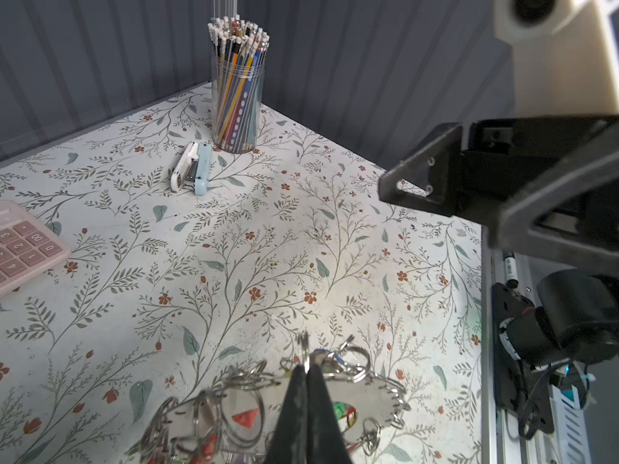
[INFO] pixel <157, 16> depth (from camera): 48 cm
[INFO] sensor-to-pixel <256, 55> distance: 39 cm
[INFO] pixel <358, 122> distance from lens: 62 cm
[INFO] farther from camera (pixel <125, 382> vs pixel <38, 55>): pixel <38, 55>
[INFO] which farther pixel <78, 137> vs pixel <467, 169>: pixel <78, 137>
